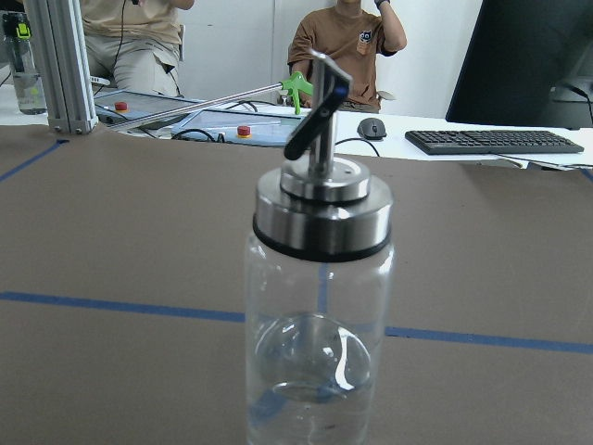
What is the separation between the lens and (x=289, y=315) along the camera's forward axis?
15.2cm

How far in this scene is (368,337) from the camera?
166 mm

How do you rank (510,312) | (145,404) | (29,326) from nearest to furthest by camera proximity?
(145,404)
(29,326)
(510,312)

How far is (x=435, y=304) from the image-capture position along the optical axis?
366mm

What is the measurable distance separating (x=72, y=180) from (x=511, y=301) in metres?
0.507

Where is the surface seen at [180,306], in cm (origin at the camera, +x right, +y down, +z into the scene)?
(-9.4, 6.8, 34.2)

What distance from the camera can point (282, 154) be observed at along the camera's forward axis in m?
0.664

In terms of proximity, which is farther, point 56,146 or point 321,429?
point 56,146

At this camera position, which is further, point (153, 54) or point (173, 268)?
point (153, 54)

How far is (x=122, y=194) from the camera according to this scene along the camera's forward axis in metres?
0.508

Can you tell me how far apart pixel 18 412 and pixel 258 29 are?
2393 millimetres

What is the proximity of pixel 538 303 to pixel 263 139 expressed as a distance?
0.680 m

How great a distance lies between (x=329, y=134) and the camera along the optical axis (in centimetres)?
14.6

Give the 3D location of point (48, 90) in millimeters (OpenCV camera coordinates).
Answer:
(-367, -193, 630)

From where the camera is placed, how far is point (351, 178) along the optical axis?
0.150 metres

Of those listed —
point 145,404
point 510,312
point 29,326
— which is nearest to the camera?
point 145,404

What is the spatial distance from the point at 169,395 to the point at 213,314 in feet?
0.257

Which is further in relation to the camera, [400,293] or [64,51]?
[64,51]

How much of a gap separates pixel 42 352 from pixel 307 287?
9.35 inches

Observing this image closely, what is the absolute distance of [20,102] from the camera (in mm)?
1090

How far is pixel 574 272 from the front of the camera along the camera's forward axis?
426 millimetres

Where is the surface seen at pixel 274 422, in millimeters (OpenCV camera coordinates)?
(-10, 84, 179)

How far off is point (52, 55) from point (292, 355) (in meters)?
0.633
